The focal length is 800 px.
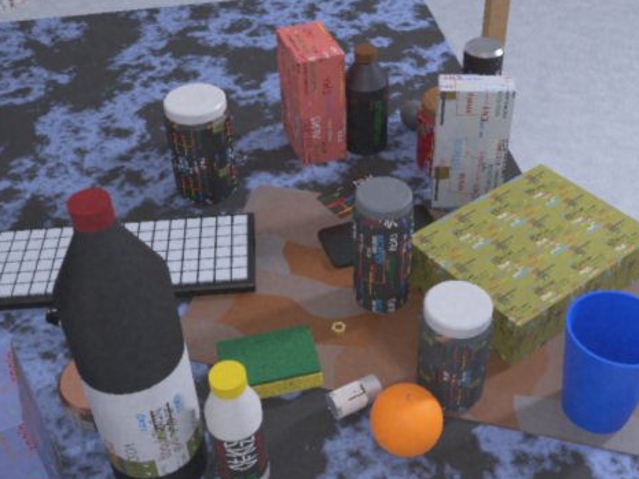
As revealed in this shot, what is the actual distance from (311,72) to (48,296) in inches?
16.33

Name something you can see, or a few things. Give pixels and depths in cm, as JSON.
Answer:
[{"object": "jar", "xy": [382, 244], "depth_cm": 81.0}, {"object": "battery", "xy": [353, 397], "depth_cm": 77.1}, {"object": "sponge", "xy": [275, 359], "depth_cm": 80.4}, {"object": "bottle", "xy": [129, 353], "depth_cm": 59.3}]

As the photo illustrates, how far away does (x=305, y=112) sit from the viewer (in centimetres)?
104.1

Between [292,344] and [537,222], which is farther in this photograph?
[537,222]

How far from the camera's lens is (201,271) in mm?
919

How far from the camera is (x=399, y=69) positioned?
1.285 metres

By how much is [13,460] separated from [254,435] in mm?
191

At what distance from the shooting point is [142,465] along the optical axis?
2.245ft

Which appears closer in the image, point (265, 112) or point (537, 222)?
point (537, 222)

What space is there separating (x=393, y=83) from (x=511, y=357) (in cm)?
57.5

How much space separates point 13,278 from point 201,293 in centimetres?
21.9

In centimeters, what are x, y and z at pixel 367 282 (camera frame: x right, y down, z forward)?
(5.1, 4.6, 85.3)

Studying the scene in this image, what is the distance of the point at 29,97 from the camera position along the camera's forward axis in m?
1.261

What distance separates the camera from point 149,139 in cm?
115.9

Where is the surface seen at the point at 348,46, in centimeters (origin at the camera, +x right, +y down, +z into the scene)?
(4.8, -32.6, 135.0)

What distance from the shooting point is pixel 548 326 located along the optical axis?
82.7cm

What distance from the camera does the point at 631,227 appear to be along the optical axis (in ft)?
2.904

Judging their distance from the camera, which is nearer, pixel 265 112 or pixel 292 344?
pixel 292 344
